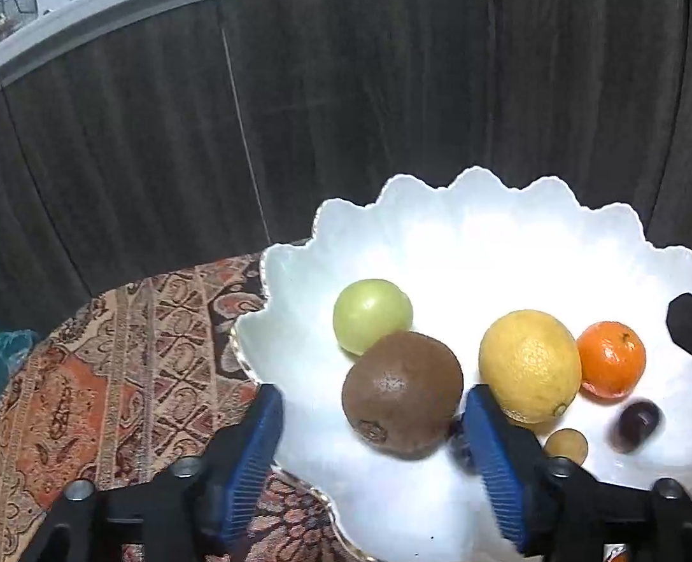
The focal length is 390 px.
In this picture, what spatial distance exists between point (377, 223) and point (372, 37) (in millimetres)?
415

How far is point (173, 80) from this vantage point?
499 mm

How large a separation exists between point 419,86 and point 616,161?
345mm

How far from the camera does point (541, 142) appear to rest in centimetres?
52.0

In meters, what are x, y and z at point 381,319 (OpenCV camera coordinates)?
(0.019, 0.021, 0.212)

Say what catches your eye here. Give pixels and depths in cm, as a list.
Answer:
- white scalloped bowl (480, 254): 28.5 cm
- brown kiwi (403, 394): 16.6 cm
- green apple (372, 314): 21.3 cm
- yellow lemon (529, 366): 16.3 cm
- orange tangerine (612, 360): 17.2 cm

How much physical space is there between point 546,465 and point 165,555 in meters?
0.079

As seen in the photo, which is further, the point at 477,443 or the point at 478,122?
the point at 478,122

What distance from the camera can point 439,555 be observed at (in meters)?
0.112

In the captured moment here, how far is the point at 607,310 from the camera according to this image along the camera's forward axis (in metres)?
0.227

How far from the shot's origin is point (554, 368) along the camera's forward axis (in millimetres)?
160

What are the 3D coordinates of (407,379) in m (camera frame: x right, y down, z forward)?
(0.027, 0.044, 0.169)

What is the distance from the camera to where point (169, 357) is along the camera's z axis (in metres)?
0.265

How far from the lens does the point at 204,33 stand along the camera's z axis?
1.533 ft

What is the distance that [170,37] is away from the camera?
17.93 inches

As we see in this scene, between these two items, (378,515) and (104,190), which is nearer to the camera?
(378,515)

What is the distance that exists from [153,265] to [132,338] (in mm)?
444

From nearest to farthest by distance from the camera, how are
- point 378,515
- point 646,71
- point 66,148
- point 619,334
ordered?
point 378,515 < point 619,334 < point 646,71 < point 66,148
